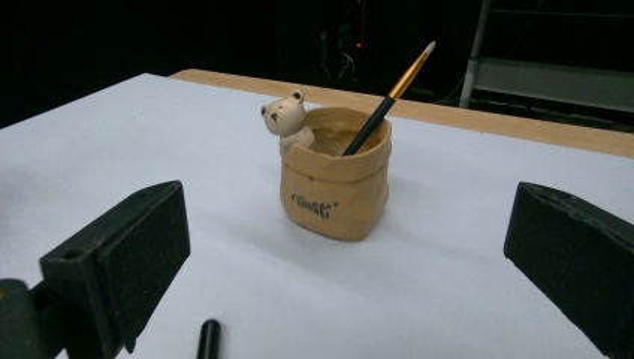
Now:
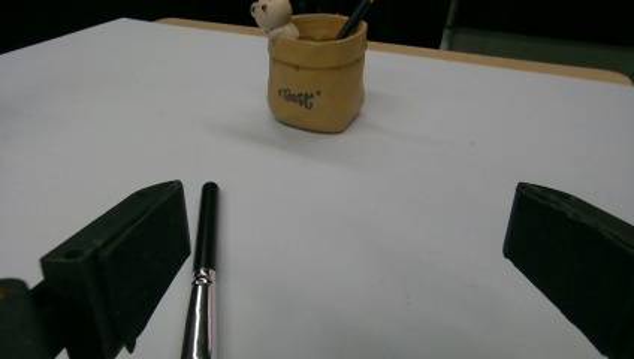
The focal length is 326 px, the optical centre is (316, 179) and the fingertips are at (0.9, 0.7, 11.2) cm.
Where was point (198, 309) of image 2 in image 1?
out of view
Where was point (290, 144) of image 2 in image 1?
[304, 254]
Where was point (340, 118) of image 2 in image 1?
[360, 228]
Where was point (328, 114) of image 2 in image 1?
[346, 224]
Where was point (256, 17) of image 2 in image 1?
[266, 125]
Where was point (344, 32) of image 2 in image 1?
[361, 137]
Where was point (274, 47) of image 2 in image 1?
[286, 153]
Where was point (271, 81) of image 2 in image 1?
[283, 183]
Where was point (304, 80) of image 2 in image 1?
[319, 190]
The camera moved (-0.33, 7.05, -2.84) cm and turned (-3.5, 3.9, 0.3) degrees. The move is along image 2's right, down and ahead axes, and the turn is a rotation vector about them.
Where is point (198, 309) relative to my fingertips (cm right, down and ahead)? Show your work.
In image 1: out of view, so can't triangulate
Estimated depth ≈ 15.2 cm
Right of the camera = (x − centre x) × depth / focal length = (198 − 316) × 15.2 / 326 = -5.5 cm
Down from the camera = (y − centre y) × depth / focal length = (309 − 179) × 15.2 / 326 = 6.1 cm
Offset = (right, down, depth) − fingertips = (-5.5, 6.1, 15.2) − (0.9, 0.7, 11.2) = (-6.4, 5.4, 4.0) cm
Would the fingertips close on that exact spot? no
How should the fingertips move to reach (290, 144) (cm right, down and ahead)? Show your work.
In image 1: (304, 254)
Lens distortion: small
Without the rotation = (304, 254) rotated by (3.5, -3.9, -0.3) degrees = (282, 234)
Shift in y = 234 − 144 = 90 px
Pixels from centre = 234 − 179 = 55 px
Depth = (focal length × move down − pixels from centre × move ahead) / shift = (326 × 7.05 − 55 × (-2.84)) / 90 = (2298.3 − (-156.2)) / 90 = 2454.5 / 90 = 27.3 cm
Right of the camera = (x − centre x) × depth / focal length = (290 − 316) × 27.3 / 326 = -2.2 cm
Down from the camera = (y − centre y) × depth / focal length = (144 − 179) × 27.3 / 326 = -2.9 cm
Offset = (right, down, depth) − fingertips = (-2.2, -2.9, 27.3) − (0.9, 0.7, 11.2) = (-3.1, -3.6, 16.1) cm
Would the fingertips close on that exact spot? no
